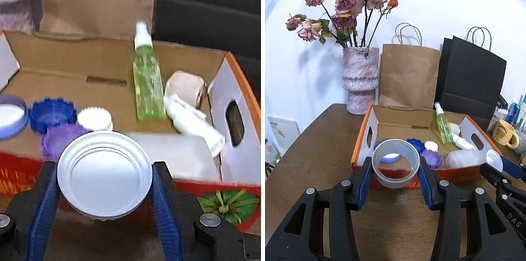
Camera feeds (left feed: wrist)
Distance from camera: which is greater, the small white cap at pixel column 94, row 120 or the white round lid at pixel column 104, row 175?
My answer is the small white cap.

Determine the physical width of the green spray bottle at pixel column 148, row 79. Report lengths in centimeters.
That'd be about 3.2 cm.

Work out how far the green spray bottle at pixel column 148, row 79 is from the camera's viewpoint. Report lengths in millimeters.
I'd say 308 mm.

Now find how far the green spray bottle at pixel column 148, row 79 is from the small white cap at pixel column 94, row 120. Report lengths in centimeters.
They're about 7.7 cm apart.

